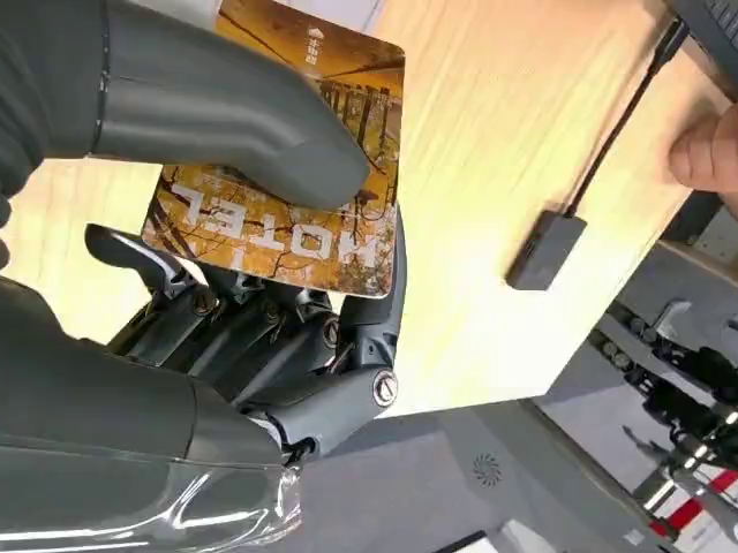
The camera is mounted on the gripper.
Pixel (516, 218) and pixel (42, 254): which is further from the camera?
My answer is pixel (516, 218).
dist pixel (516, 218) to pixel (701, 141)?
I'd say 18.4 cm.
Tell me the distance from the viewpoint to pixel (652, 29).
About 34.3 cm from the camera.
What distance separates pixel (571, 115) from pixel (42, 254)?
~33.0 cm
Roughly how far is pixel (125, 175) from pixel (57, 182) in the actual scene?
That's roughly 2.5 cm.
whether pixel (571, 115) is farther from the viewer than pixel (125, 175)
Yes.
